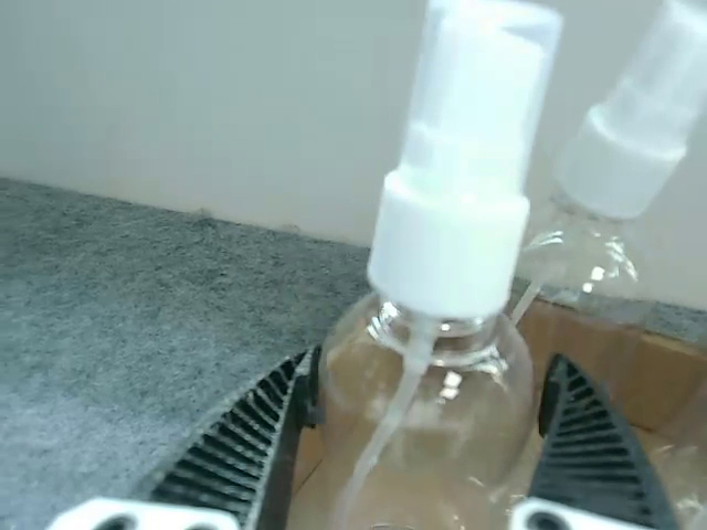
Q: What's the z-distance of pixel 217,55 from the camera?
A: Approximately 28.2 cm.
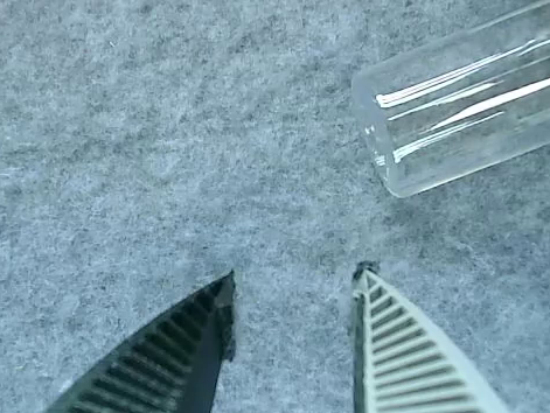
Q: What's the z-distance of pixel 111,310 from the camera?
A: Approximately 19.1 cm.
